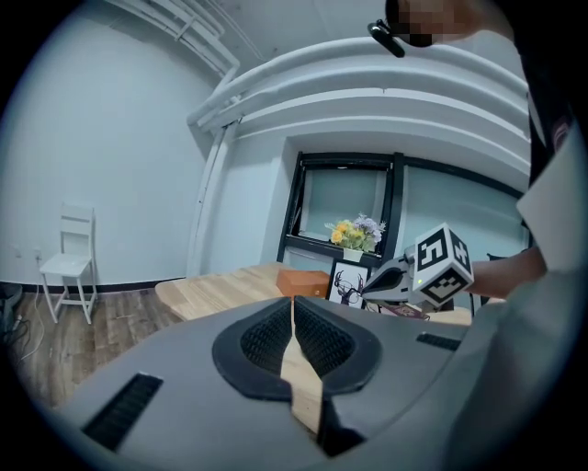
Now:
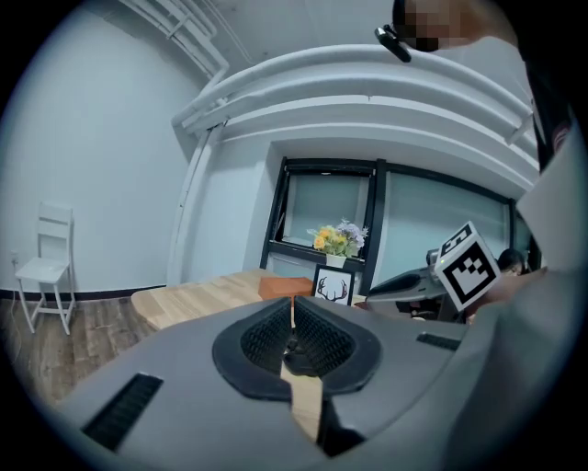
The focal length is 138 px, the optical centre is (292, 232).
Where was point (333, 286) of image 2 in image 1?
[350, 280]
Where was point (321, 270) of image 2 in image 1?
[338, 264]
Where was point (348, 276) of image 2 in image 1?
[365, 270]
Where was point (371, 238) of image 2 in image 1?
[389, 233]
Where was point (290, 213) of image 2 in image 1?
[307, 208]
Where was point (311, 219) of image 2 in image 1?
[328, 213]
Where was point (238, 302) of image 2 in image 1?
[256, 293]
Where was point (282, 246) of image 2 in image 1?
[299, 241]
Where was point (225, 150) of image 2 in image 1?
[241, 147]
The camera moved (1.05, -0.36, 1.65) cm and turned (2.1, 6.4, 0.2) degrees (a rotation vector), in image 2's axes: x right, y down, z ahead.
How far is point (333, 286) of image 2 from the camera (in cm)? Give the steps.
In image 1: (350, 280)
Lens distortion: small
Corrected for the turn = (350, 280) rotated by (-2.1, -6.4, -0.2) degrees = (333, 284)
Shift in y = 284 - 286 = -2 px, too small to triangulate
Depth ≈ 47.8 cm
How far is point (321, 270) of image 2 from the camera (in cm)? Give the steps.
In image 1: (338, 264)
Lens distortion: small
Corrected for the turn = (338, 264) rotated by (-2.1, -6.4, -0.2) degrees = (322, 268)
Shift in y = 268 - 270 = -2 px, too small to triangulate
Depth ≈ 50.0 cm
